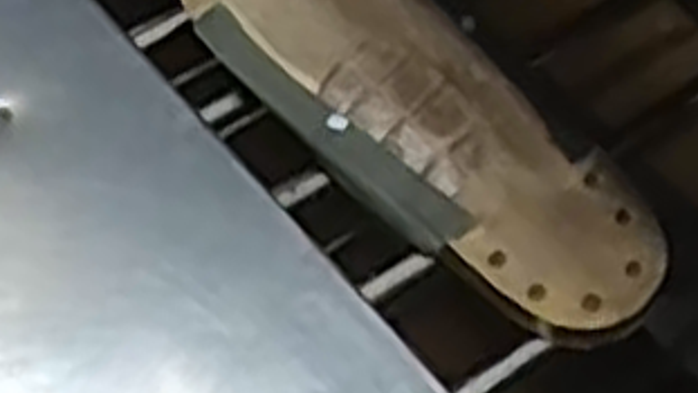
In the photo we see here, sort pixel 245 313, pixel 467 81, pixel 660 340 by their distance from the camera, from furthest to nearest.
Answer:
pixel 660 340
pixel 467 81
pixel 245 313

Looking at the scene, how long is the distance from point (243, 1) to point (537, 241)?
0.176 m

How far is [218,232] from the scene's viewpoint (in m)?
0.611

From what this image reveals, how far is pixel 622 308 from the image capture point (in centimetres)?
59.1

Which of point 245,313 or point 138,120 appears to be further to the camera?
point 138,120

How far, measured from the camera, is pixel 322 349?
566 millimetres

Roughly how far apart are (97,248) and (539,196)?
0.579ft

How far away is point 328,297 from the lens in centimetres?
58.0

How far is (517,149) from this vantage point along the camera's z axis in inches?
24.77

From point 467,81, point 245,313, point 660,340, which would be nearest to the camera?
point 245,313

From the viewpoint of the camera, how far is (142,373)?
22.48 inches

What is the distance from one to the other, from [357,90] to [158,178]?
0.301 ft

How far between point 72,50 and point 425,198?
0.594 feet

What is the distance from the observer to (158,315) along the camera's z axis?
0.586 meters

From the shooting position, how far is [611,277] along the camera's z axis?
0.594 metres

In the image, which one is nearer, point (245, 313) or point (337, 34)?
point (245, 313)

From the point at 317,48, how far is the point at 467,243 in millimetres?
118

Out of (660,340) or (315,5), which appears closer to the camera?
(315,5)

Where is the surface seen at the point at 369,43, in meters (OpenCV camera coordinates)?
(0.009, -0.066, 0.667)

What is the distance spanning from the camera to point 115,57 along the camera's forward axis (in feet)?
2.242

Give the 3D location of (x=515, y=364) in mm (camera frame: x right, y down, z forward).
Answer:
(65, 66, 606)

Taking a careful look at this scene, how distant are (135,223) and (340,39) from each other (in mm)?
124

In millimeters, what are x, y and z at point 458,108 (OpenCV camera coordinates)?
(46, -37, 643)
